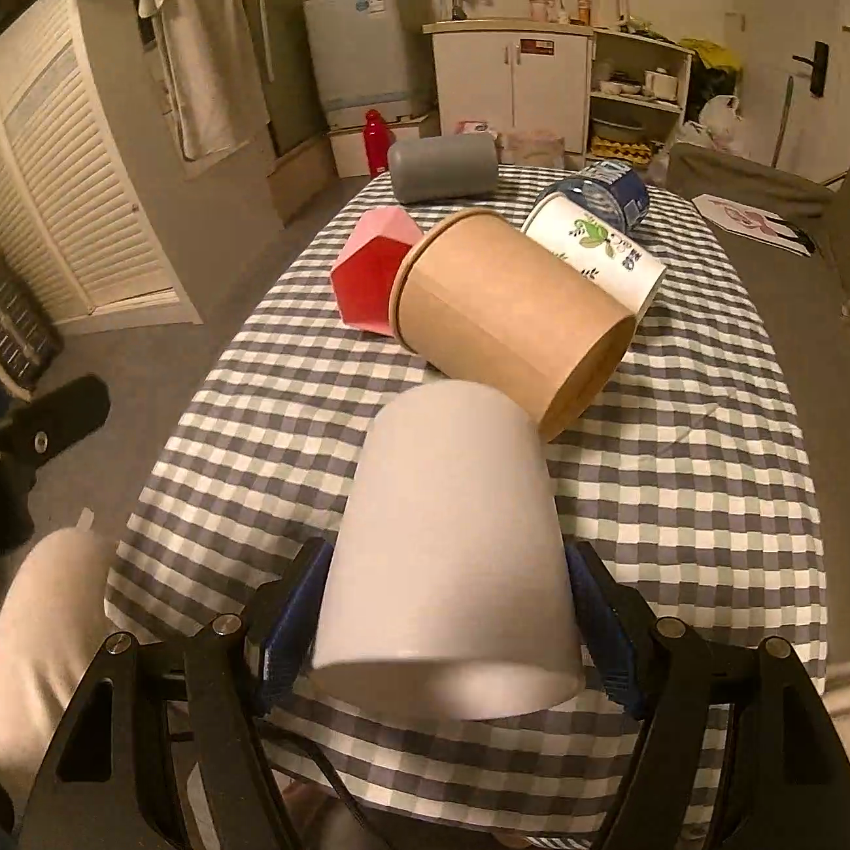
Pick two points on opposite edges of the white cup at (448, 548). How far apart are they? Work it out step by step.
True span ~ 5.7 cm
Edges: (335, 545), (563, 553)
Span in pixels = sqrt((563 - 335)**2 + (553 - 545)**2) = 228 px
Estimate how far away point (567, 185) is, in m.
0.237
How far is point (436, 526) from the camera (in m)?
0.089
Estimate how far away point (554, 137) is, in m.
1.330
